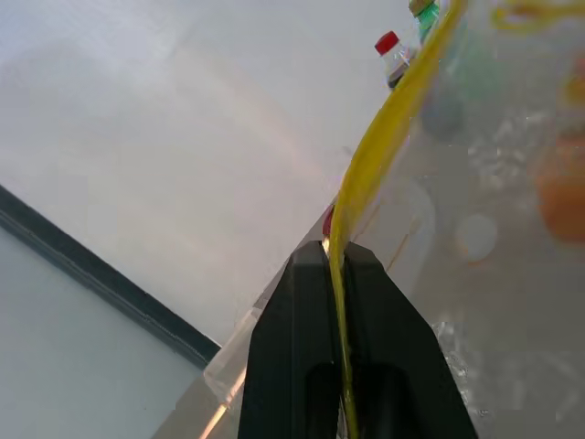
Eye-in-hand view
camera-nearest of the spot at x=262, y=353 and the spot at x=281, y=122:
The spot at x=262, y=353
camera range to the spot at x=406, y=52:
0.42 m
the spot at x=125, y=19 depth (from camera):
0.65 m
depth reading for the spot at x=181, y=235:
0.72 m
